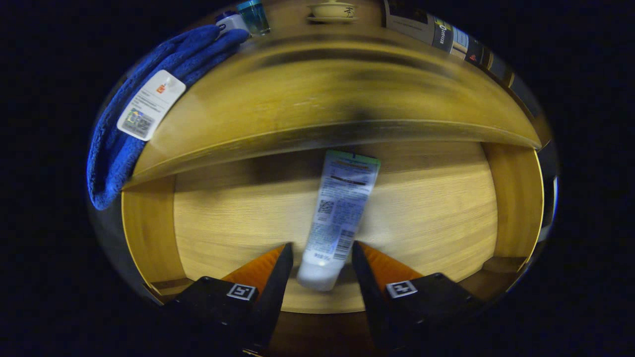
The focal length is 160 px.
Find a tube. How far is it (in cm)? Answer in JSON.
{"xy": [341, 218], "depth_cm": 13.6}
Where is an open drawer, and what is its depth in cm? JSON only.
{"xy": [436, 208], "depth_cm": 14.6}
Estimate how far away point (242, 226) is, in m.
0.155
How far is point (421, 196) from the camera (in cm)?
14.9
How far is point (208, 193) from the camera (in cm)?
16.2
